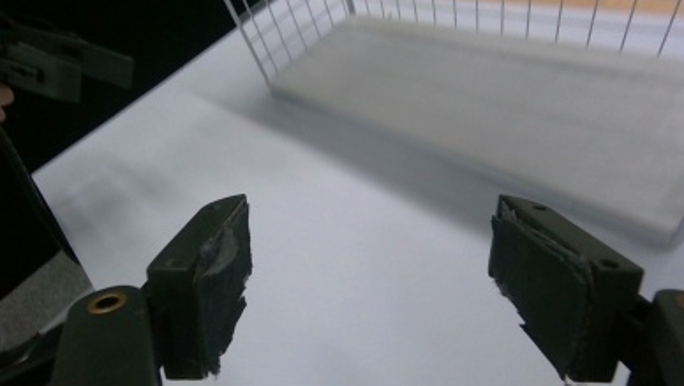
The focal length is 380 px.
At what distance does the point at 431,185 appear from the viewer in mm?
300

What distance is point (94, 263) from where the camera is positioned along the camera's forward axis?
13.94 inches

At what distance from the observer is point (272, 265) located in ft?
0.97

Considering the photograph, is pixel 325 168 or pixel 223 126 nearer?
pixel 325 168

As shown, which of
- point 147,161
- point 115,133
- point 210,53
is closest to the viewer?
point 147,161

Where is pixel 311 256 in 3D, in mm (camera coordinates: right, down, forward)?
(-23, 48, 292)

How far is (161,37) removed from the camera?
3.423 ft

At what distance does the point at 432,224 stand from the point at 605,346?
0.21 m

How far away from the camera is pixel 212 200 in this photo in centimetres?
36.4

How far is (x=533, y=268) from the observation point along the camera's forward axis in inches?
3.33

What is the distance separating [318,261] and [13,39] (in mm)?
271

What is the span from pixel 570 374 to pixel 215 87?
19.95 inches

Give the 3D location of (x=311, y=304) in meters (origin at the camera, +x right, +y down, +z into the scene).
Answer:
(-0.022, 0.078, 0.266)

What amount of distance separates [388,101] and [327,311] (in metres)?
0.20

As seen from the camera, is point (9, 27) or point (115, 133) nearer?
point (9, 27)

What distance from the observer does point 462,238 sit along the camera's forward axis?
264mm

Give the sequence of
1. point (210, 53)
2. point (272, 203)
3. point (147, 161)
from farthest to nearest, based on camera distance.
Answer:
point (210, 53) > point (147, 161) > point (272, 203)

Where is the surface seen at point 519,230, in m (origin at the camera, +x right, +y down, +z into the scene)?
(0.041, 0.009, 0.090)

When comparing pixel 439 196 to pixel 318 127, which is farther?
pixel 318 127

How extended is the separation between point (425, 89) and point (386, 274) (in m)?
0.18

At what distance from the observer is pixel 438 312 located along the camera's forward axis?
0.778ft

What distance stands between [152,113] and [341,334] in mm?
409

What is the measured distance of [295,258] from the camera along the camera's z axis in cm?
29.4
